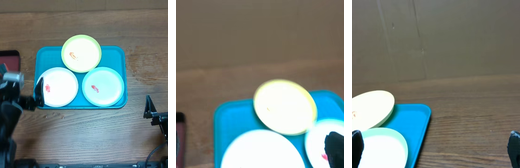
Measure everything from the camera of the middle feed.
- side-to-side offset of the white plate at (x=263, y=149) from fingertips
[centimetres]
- Right by 2.8 centimetres.
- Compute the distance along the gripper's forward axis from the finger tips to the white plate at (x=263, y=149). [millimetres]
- 199 millimetres.
